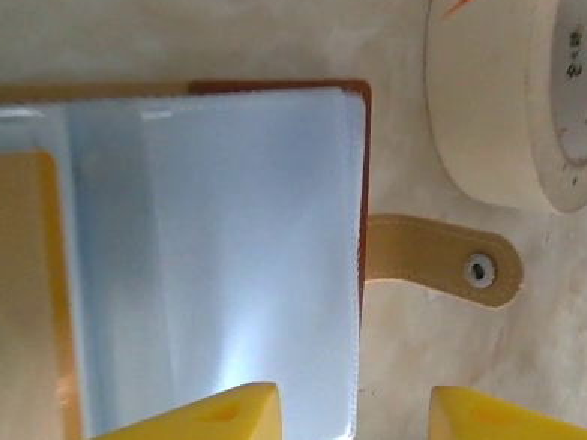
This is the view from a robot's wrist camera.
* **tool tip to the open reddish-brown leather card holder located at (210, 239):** 50 millimeters
